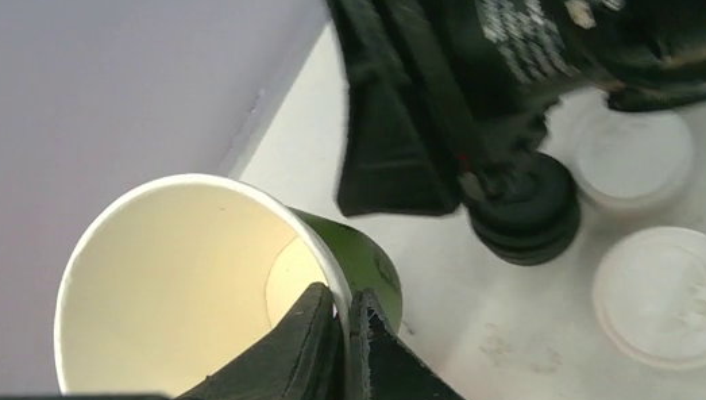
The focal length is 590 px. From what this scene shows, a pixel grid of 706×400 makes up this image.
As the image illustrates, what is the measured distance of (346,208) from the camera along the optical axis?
0.276 metres

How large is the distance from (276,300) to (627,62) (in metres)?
0.146

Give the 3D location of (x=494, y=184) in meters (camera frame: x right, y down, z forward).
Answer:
(0.050, -0.005, 0.204)

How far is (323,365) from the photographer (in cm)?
9.8

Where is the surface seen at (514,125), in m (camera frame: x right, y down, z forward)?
(0.057, -0.026, 0.206)

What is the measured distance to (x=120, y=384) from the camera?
173mm

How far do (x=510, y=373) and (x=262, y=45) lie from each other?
0.433 meters

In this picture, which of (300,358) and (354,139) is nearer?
(300,358)

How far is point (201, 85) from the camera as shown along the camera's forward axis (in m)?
0.624

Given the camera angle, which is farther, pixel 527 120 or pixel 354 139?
pixel 354 139

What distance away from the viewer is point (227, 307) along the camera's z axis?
0.211 m

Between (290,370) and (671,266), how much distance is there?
0.333 metres

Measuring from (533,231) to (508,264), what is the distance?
0.244 ft

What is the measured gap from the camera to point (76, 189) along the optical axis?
0.565 metres

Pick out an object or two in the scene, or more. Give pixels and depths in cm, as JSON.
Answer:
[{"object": "open green cup", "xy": [174, 292], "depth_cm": 19.0}]

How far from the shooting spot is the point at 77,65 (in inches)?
20.23

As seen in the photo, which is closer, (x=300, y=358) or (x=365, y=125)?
(x=300, y=358)

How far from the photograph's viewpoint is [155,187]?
5.88 inches
